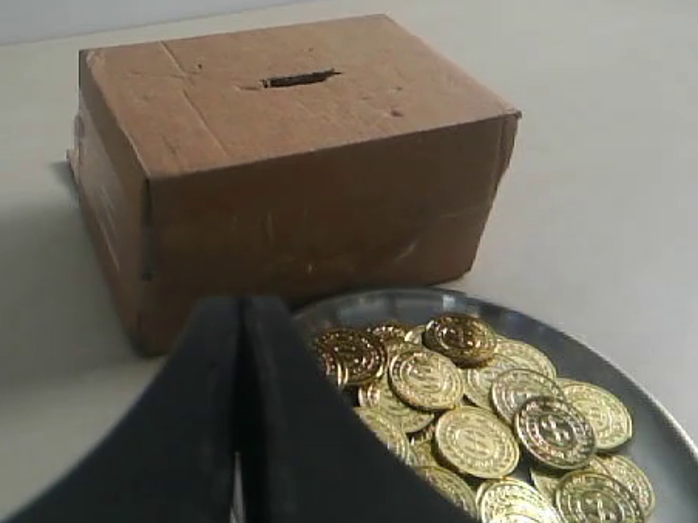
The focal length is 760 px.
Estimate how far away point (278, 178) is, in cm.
33.5
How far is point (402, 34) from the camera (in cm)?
45.1
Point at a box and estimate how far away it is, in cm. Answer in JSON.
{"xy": [301, 161], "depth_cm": 33.6}
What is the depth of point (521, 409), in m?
0.339
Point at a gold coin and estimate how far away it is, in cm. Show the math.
Location: (474, 442)
Edge pixels: (436, 442), (516, 442)
Size in pixels = 516 - 436 = 80 px
Real size: about 3.5 cm
Depth = focal length * real size / size in pixels = 760 * 3.5 / 80 = 33.2 cm
